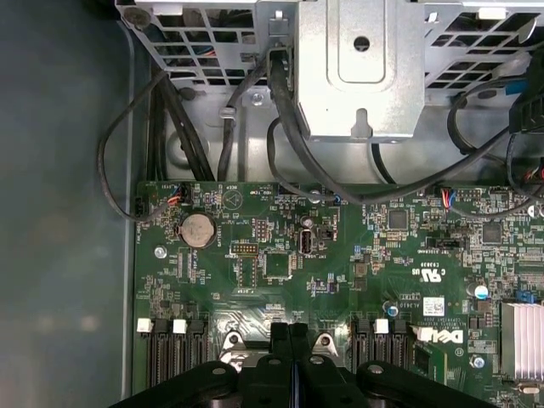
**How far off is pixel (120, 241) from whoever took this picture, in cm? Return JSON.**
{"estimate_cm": 19.5}

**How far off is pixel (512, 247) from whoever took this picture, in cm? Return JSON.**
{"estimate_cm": 20.5}

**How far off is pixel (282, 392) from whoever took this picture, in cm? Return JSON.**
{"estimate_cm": 9.1}

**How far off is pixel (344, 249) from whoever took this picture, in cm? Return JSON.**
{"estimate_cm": 20.7}

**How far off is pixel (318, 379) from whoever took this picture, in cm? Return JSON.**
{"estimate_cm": 9.8}

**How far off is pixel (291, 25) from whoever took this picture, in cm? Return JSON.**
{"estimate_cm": 14.3}

